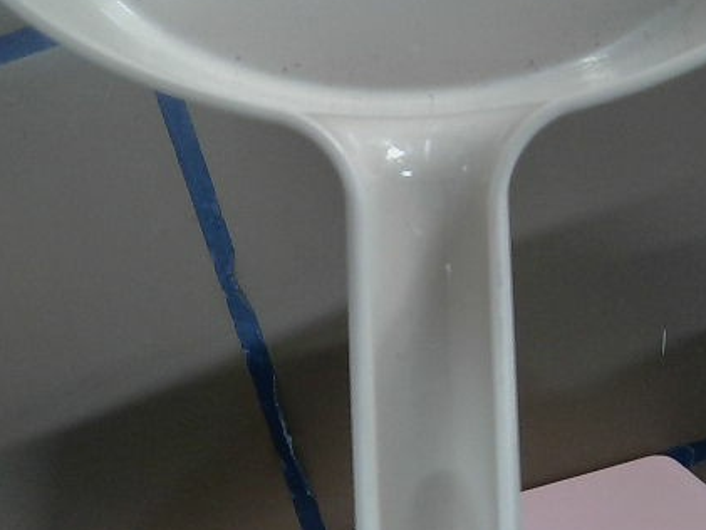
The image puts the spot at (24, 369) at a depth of 0.332 meters.
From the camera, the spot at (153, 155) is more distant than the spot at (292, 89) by 0.120 meters.
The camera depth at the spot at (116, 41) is 0.186 meters.
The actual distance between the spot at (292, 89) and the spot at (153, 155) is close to 0.136 meters.
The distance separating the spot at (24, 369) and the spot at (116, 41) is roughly 0.194 meters.
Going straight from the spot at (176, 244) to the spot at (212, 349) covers 0.046 meters.
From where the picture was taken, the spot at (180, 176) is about 0.315 meters away.
